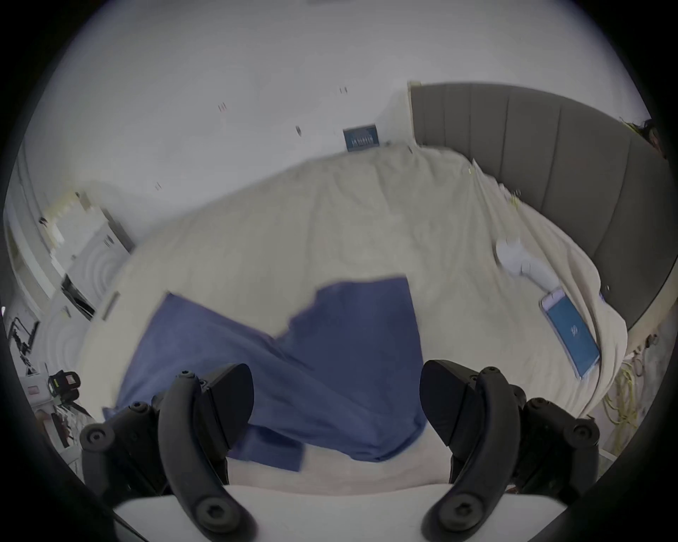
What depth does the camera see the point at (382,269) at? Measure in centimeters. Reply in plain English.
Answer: Looking through the camera, the point at (382,269) is about 33.7 cm away.
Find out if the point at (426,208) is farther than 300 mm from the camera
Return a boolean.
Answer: true
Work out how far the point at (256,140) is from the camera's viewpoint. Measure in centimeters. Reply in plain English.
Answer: Along the camera's viewing axis, the point at (256,140) is 86.5 cm out.
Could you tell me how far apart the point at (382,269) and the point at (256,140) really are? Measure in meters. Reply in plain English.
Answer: The point at (382,269) and the point at (256,140) are 1.009 m apart.
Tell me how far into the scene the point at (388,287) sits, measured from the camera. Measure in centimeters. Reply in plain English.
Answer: The point at (388,287) is at a depth of 31.1 cm.
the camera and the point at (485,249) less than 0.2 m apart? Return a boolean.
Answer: false
